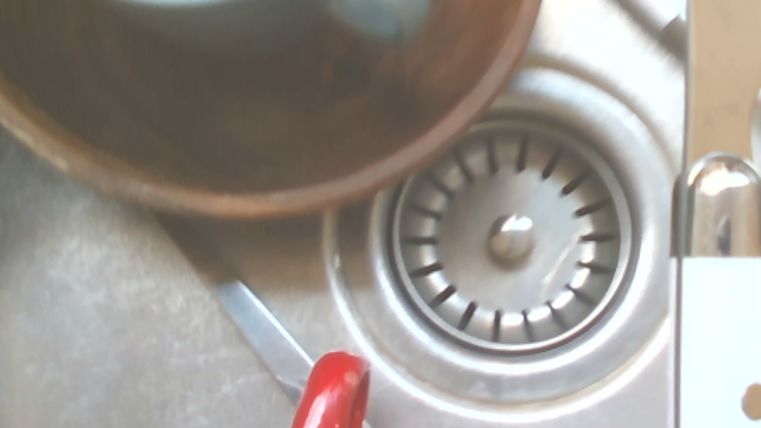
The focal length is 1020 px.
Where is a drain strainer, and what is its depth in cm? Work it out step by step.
Pixel: (512, 236)
Edges: (421, 314), (609, 167)
Span in the image = √((609 - 421)² + (314 - 167)²) = 239 px
Actual span ≈ 7.8 cm
Distance = focal length · actual span / span in the image = 1020 · 7.8 / 239 = 33.3 cm
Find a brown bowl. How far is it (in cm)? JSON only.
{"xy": [302, 130], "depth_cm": 31.5}
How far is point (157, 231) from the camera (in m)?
0.321
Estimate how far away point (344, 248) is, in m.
0.323
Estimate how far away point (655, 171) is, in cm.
33.3
